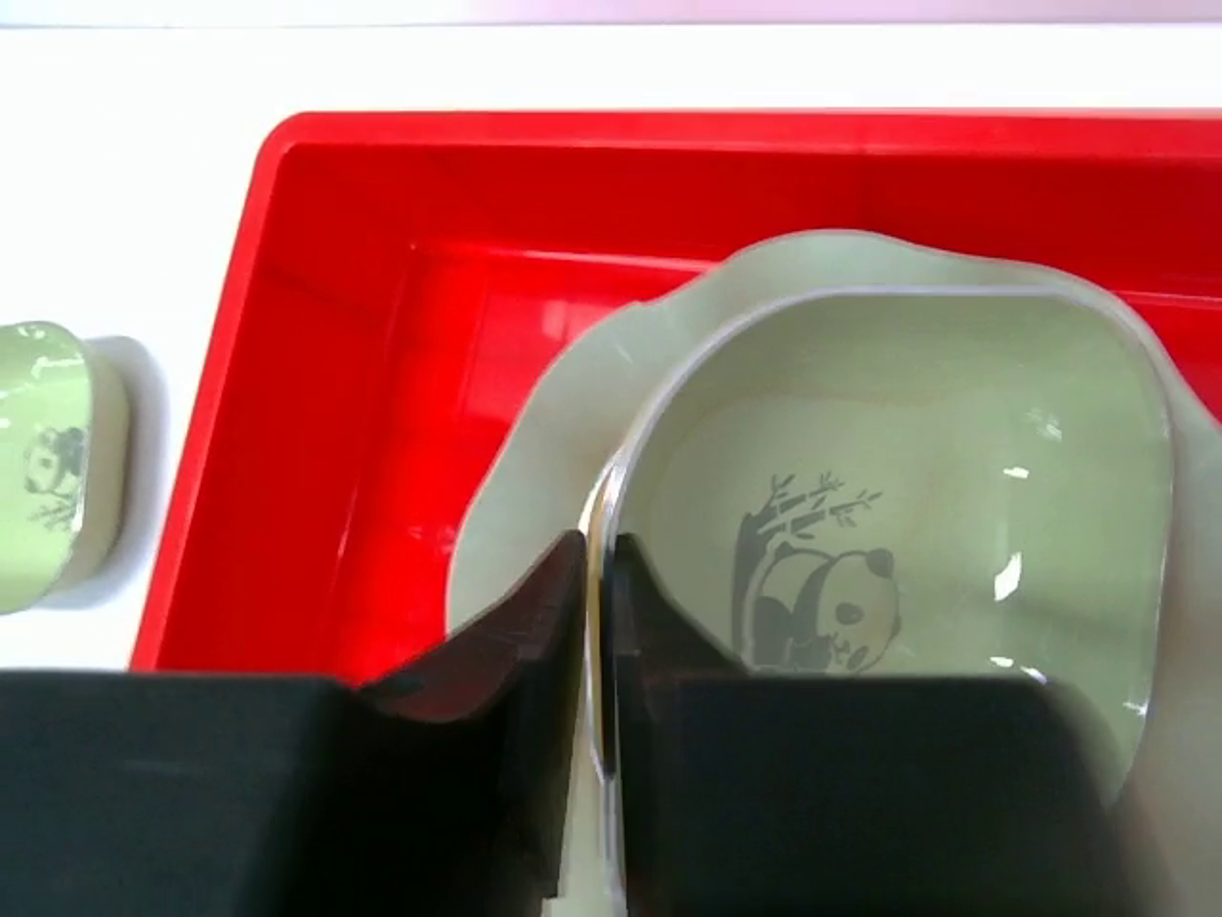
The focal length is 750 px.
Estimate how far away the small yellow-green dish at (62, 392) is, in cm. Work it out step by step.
Physical span ≈ 12.5 cm
Edges: (64, 331), (64, 587)
Span in the image = 587 − 331 = 256 px
Distance from the camera = focal length × physical span / span in the image = 750 × 12.5 / 256 = 36.6 cm
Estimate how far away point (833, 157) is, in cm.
20.6
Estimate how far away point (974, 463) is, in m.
0.206
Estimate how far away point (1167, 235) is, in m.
0.207
